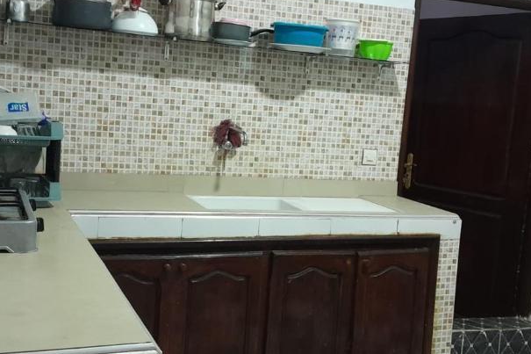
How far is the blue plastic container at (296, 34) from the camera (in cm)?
305.7
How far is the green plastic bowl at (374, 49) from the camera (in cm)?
324.2
